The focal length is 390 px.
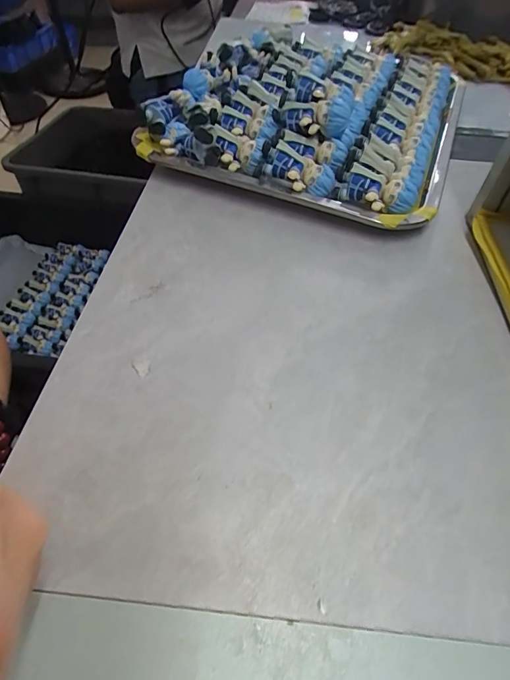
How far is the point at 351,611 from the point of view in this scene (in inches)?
5.88

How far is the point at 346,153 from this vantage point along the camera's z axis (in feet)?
1.036

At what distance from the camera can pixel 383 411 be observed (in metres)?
0.202

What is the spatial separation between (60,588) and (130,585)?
0.026 metres

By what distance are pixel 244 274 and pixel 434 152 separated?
0.226 m

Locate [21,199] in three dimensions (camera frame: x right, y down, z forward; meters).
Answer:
(-0.467, -0.281, 0.779)

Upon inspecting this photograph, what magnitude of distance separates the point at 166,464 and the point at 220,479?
0.087 ft

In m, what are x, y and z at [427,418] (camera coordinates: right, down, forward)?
(0.089, 0.040, 0.200)

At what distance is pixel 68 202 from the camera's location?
2.504 feet

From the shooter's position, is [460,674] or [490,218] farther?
[490,218]

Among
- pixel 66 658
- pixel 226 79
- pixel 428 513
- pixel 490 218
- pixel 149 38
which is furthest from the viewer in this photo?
pixel 149 38

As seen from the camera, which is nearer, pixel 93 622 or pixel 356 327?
pixel 93 622

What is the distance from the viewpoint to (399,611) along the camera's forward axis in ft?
0.494

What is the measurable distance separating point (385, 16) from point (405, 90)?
0.376 metres

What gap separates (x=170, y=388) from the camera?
20.7 centimetres

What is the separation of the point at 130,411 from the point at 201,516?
65mm

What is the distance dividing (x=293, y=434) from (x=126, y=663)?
0.109 meters

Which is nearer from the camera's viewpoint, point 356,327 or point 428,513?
point 428,513

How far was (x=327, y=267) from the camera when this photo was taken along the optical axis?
27.7cm

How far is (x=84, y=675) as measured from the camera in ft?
0.439

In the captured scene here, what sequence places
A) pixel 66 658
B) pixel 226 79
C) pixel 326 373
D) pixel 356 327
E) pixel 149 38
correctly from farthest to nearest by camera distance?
pixel 149 38 → pixel 226 79 → pixel 356 327 → pixel 326 373 → pixel 66 658

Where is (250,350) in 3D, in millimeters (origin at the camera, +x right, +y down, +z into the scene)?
(-2, 6, 227)

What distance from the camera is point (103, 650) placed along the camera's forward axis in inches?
5.46
